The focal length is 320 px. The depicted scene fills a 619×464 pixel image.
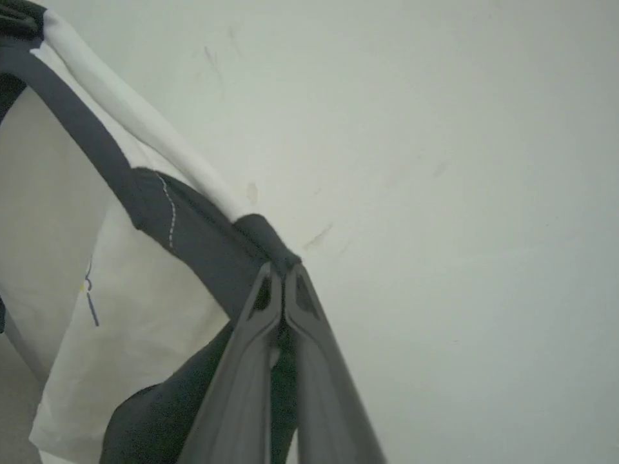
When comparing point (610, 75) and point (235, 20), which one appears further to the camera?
point (235, 20)

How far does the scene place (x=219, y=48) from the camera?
0.716 feet

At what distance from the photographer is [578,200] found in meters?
0.171

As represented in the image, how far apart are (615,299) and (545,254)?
0.135ft

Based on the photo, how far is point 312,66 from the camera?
20.1 centimetres

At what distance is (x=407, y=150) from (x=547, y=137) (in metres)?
0.069

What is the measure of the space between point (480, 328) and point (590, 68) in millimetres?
149

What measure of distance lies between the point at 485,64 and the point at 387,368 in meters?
0.196

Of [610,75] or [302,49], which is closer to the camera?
[610,75]

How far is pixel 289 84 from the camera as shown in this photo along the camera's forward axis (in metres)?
0.208

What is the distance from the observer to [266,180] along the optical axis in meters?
0.227

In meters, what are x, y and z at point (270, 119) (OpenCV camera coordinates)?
(-0.027, -0.078, 0.217)

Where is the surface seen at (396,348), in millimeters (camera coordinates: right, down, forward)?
(59, 79, 220)

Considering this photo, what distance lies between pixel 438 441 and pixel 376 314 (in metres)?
0.100

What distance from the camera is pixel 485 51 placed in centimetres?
17.1

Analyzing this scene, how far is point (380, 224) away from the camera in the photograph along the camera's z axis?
8.14 inches

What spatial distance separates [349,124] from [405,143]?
36mm

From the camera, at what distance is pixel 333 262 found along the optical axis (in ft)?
0.731

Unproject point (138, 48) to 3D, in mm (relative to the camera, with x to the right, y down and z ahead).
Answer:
(-138, -149, 241)

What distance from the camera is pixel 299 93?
20.7 centimetres
